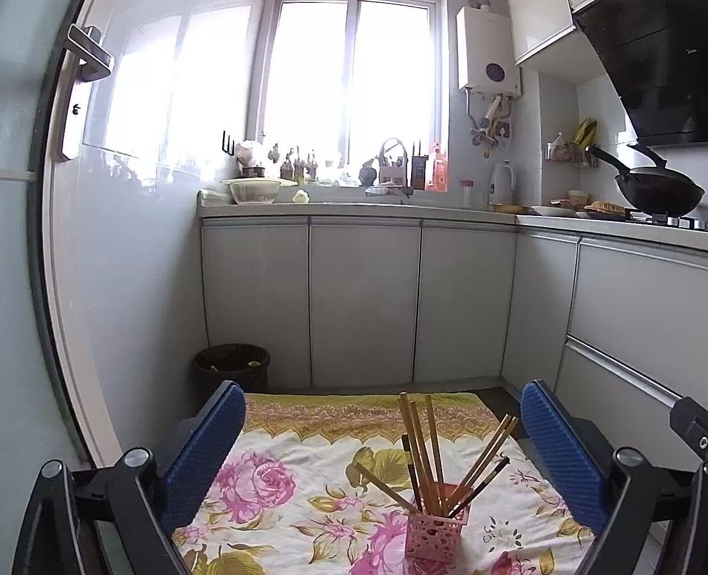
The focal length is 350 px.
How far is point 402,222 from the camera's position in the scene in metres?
1.228

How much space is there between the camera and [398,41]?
1701mm

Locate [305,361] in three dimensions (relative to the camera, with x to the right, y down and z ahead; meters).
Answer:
(-0.186, 0.280, 1.300)

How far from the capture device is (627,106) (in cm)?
92.8

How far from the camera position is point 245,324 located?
1.247 metres

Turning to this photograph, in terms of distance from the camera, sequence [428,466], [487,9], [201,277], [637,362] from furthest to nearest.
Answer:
[487,9] → [201,277] → [637,362] → [428,466]

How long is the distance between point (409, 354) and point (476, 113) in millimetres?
1320

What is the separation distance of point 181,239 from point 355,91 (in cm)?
133.0

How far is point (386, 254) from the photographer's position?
1.246 metres

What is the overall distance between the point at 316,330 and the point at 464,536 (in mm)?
951

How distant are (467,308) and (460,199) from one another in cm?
70.8

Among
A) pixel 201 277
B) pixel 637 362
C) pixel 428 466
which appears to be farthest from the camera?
pixel 201 277

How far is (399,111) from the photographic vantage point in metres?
1.783

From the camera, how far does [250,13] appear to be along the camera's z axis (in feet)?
4.577

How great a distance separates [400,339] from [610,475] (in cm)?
127.6

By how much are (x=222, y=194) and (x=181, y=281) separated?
479 millimetres

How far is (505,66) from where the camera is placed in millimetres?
1476

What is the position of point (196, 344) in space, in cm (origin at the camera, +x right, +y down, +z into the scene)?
(-55.0, 19.3, 111.7)

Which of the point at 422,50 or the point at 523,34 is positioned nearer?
the point at 523,34

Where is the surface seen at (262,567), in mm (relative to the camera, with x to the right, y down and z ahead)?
(-132, 368, 339)

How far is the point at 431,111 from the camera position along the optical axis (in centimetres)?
178.7

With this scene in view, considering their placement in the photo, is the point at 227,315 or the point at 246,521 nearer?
the point at 246,521

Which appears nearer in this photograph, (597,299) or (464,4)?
(597,299)
